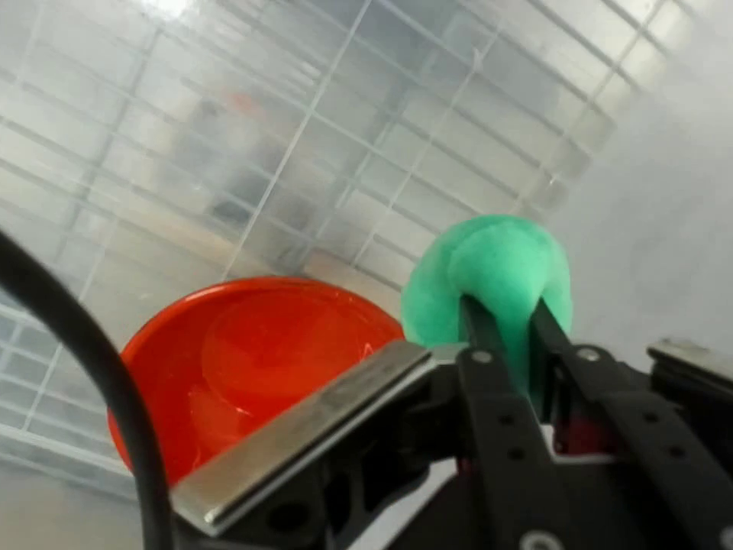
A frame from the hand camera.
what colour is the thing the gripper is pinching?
it's a light, minty green.

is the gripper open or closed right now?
closed on a soft item

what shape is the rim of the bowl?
the rim is round, though it looks oval from this angle.

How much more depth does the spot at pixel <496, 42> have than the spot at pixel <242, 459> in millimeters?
Depth difference is 167 mm.

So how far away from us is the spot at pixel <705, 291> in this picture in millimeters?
Close to 332 mm.

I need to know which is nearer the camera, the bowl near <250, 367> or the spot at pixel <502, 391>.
That's the spot at pixel <502, 391>.

